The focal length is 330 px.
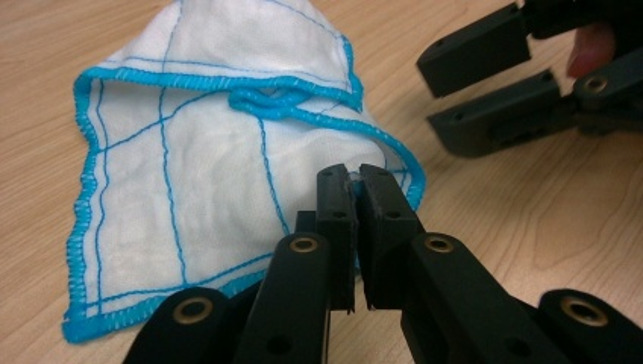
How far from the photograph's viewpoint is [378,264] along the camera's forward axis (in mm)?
76

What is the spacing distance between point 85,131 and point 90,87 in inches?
0.90

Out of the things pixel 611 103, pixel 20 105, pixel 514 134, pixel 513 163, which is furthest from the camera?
pixel 20 105

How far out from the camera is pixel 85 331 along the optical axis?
0.381ft

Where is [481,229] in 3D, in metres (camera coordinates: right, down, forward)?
(0.069, 0.021, 0.142)

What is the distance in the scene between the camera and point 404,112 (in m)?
0.181

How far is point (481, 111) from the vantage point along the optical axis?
107 mm

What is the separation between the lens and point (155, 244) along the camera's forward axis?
0.425ft

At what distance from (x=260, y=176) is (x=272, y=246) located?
0.027 metres

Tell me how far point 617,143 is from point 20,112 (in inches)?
12.57

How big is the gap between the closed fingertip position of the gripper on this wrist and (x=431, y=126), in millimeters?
41

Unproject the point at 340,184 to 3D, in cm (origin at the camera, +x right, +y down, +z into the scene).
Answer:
(0.5, 0.1, 9.5)

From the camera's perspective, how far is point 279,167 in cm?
12.7

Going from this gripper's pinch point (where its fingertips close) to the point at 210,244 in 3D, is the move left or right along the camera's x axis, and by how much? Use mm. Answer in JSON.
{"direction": "left", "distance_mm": 52}

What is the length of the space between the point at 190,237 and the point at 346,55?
0.384 ft

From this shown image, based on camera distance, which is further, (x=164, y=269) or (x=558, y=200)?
(x=558, y=200)

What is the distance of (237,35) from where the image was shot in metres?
0.140

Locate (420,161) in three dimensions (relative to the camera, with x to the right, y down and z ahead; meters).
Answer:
(0.049, -0.010, 0.162)

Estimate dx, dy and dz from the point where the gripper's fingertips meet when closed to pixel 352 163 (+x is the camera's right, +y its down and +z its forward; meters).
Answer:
(0.002, -0.015, 0.013)

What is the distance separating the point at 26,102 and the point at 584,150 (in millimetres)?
302

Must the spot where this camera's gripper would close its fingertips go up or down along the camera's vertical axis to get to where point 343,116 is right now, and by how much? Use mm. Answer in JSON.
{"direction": "up", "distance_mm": 36}

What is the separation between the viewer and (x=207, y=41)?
142mm

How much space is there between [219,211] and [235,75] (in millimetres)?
58

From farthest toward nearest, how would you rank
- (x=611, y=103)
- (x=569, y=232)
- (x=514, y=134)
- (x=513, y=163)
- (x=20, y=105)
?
1. (x=20, y=105)
2. (x=513, y=163)
3. (x=569, y=232)
4. (x=514, y=134)
5. (x=611, y=103)

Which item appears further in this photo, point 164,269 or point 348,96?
point 348,96

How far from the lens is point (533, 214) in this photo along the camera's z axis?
14.6cm

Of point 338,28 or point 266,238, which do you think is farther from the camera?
point 338,28
